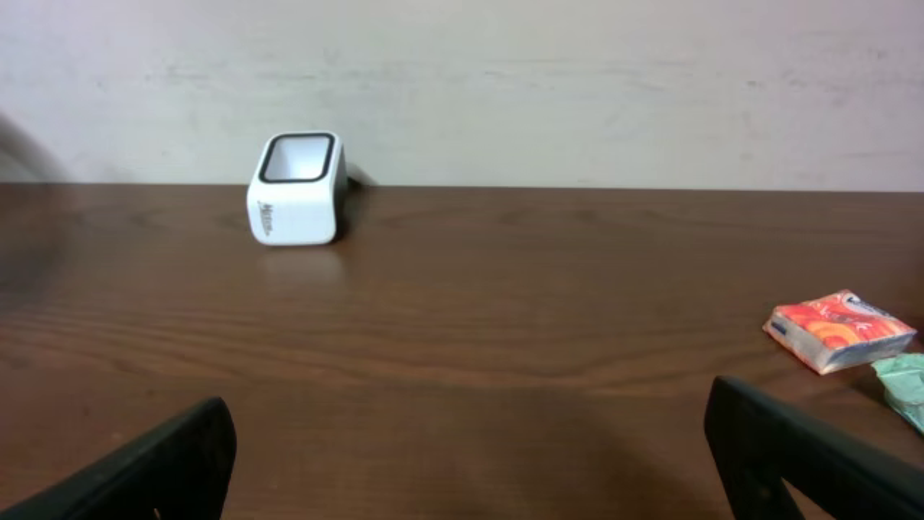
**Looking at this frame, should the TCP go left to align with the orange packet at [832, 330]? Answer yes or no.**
no

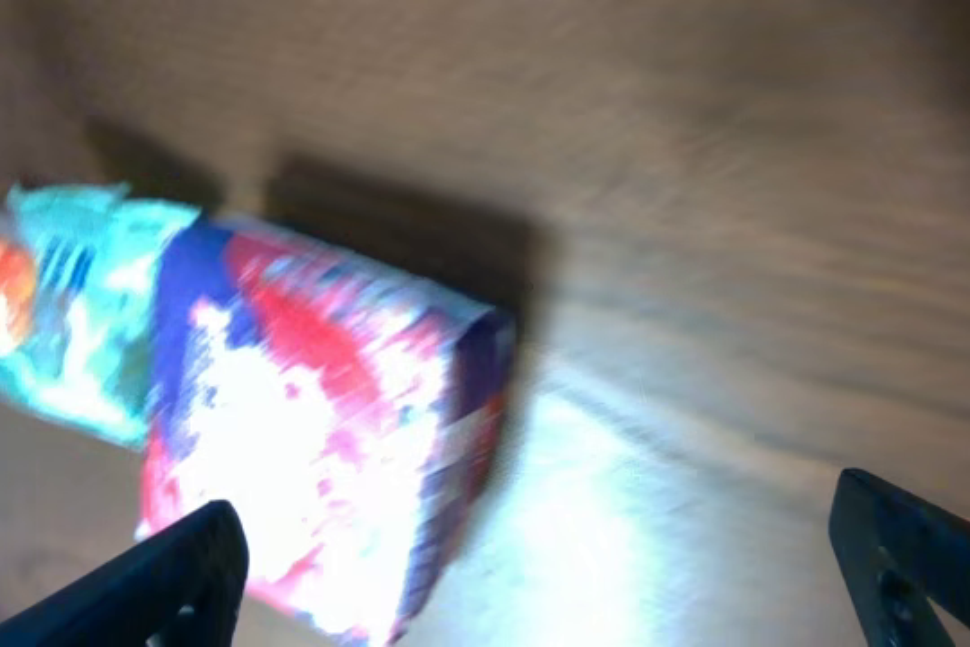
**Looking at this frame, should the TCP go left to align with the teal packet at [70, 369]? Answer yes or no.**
yes

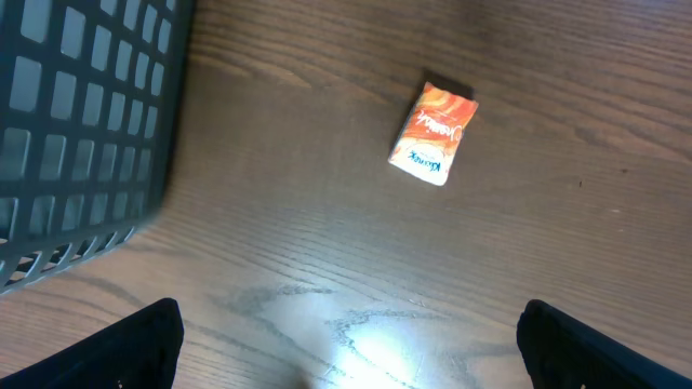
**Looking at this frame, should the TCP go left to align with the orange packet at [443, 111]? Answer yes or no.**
no

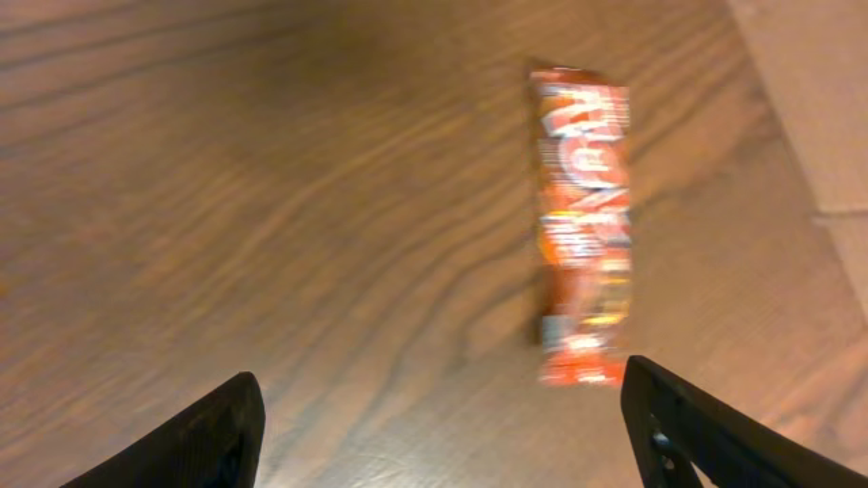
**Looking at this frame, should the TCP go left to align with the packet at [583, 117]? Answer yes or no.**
no

